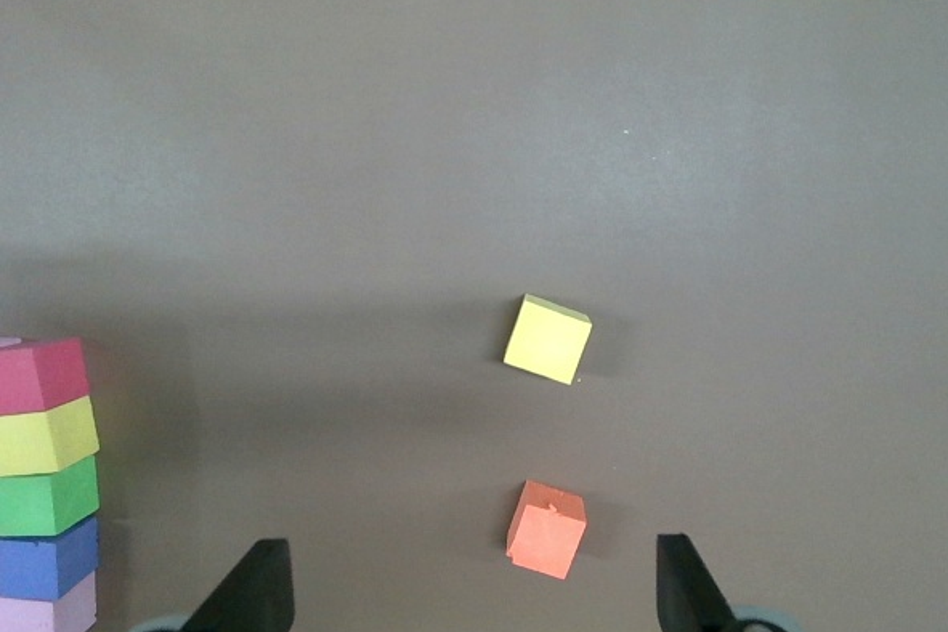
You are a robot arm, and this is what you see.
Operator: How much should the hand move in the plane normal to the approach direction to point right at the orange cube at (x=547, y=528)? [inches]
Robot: 1.7 to the right, 7.1 down
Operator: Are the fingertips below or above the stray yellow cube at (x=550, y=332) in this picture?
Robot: below
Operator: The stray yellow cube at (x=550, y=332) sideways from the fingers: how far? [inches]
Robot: 1.7 to the right
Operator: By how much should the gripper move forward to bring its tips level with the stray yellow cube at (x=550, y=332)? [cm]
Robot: 38.2
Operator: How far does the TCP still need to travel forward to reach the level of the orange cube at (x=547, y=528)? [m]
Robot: 0.388
